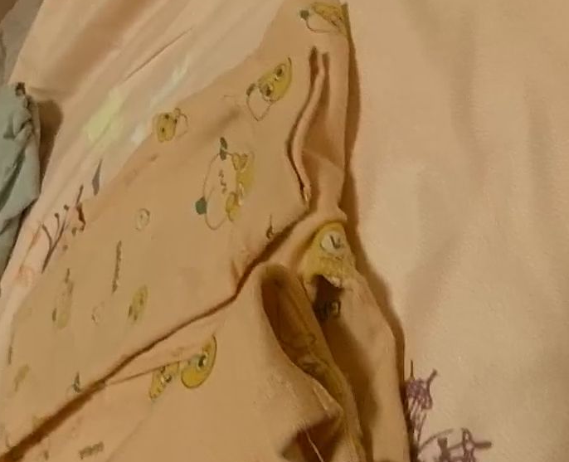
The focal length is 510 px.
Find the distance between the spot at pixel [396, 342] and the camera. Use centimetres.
12.9 centimetres
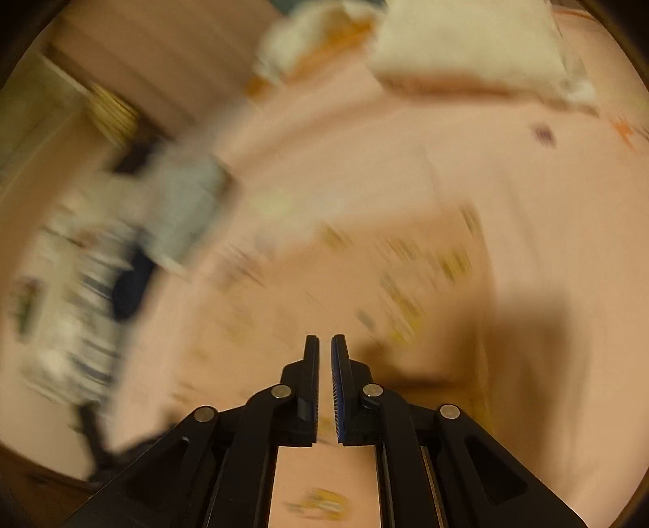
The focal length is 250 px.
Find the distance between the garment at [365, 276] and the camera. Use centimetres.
16.9 centimetres
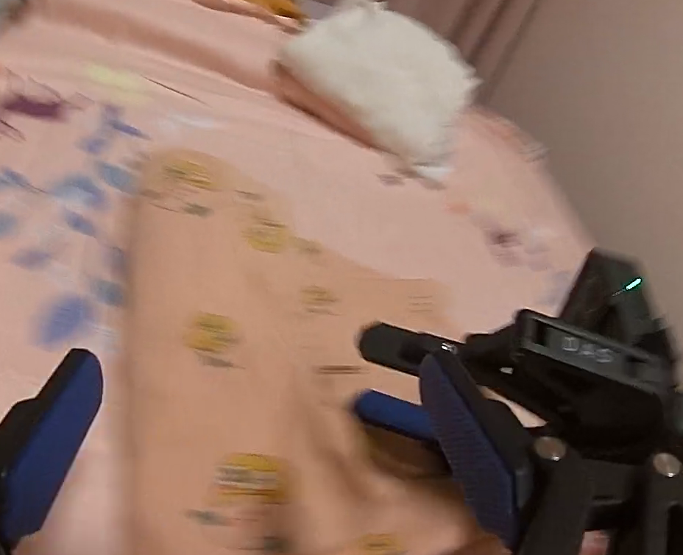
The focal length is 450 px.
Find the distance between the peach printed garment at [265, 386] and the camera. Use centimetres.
19.9 centimetres
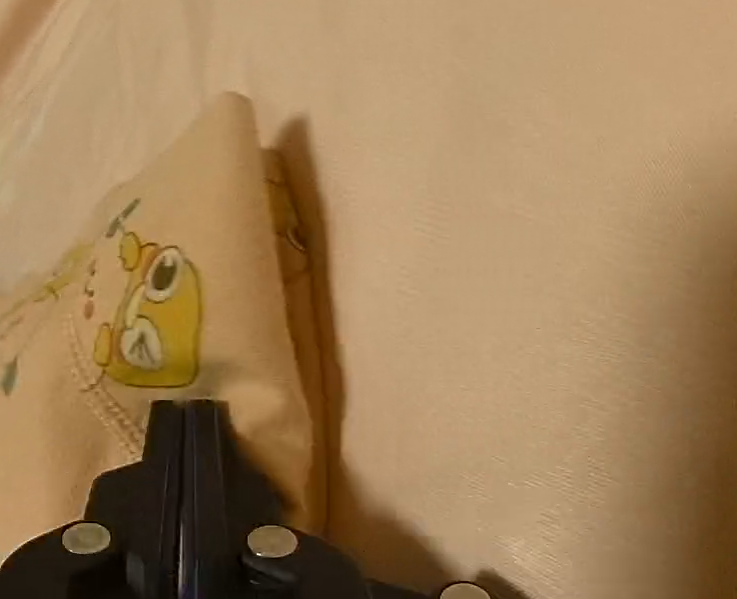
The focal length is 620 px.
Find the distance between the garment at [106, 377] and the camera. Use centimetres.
13.8 centimetres
